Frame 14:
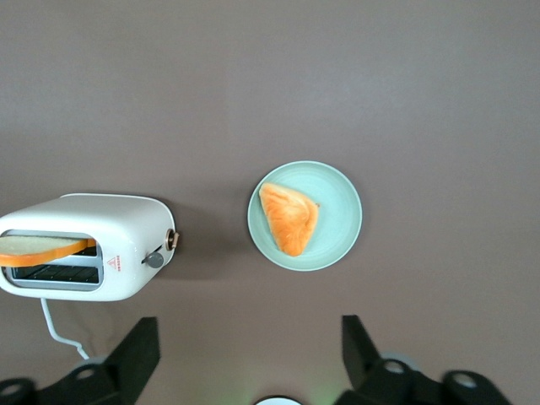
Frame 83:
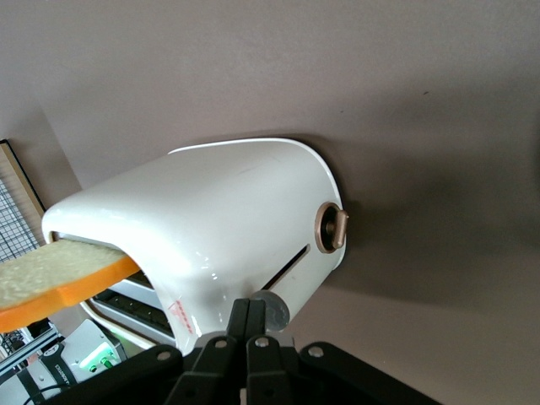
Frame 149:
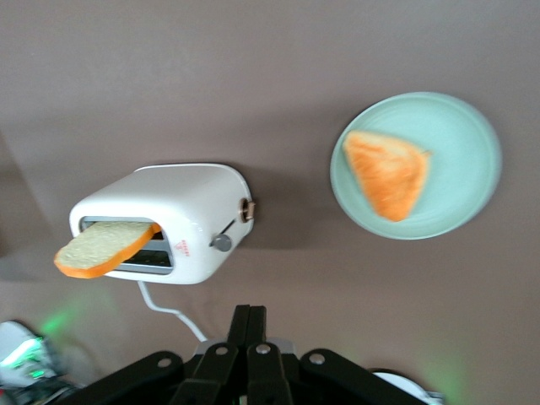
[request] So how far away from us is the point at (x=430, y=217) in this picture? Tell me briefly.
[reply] That's 45.2 cm.
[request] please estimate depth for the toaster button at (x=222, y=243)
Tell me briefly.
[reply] 41.3 cm from the camera.
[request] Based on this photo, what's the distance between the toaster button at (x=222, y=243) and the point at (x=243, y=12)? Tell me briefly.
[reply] Roughly 30.5 cm in a straight line.
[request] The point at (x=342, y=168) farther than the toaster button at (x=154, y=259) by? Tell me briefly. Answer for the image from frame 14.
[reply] 10.1 cm more distance.
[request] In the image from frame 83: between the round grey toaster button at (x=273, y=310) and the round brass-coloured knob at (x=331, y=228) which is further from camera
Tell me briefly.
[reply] the round brass-coloured knob
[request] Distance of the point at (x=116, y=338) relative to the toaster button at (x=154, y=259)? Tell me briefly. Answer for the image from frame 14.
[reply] Around 31.1 cm, point to point.
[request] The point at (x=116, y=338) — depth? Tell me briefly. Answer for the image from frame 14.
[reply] The point at (x=116, y=338) sits about 66.5 cm away.
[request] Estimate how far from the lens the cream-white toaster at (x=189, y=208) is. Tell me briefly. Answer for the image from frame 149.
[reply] 40.2 cm from the camera.
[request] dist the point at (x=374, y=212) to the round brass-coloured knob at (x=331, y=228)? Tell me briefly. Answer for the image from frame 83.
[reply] approx 4.7 cm
